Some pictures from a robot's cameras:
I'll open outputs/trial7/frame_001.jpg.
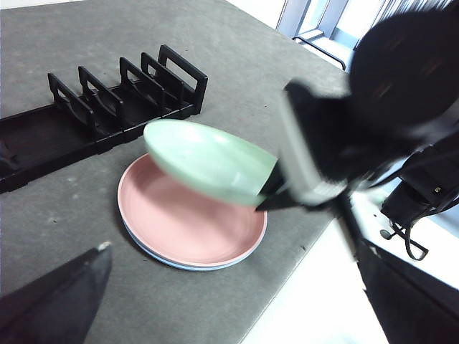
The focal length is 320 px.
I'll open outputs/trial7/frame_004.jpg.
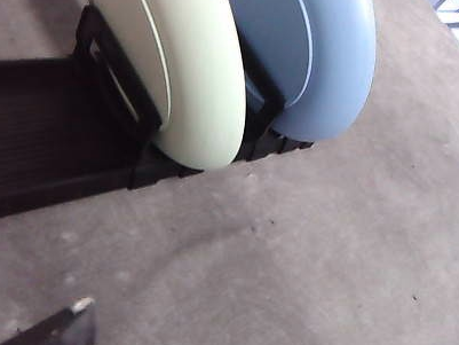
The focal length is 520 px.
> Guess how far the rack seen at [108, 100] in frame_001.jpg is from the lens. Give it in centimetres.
Around 54.0 cm.
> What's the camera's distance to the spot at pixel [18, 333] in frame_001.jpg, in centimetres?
The depth is 7.7 cm.
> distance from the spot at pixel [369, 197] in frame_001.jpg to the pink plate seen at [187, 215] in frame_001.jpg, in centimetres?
About 34.3 cm, straight-line.
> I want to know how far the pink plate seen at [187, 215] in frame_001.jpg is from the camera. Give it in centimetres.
Looks like 45.0 cm.
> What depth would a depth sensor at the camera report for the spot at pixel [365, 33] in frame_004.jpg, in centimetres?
Depth: 35.7 cm.
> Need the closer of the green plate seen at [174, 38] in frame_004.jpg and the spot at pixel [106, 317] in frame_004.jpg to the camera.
The green plate seen at [174, 38] in frame_004.jpg is the nearer one.
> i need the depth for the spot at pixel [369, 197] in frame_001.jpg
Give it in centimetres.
The depth is 59.6 cm.
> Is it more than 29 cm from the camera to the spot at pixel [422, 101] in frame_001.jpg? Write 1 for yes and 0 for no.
0
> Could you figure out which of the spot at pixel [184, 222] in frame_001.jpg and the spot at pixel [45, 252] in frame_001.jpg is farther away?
The farther one is the spot at pixel [184, 222] in frame_001.jpg.
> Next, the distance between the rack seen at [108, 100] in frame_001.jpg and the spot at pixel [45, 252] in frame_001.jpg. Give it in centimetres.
Roughly 26.8 cm.
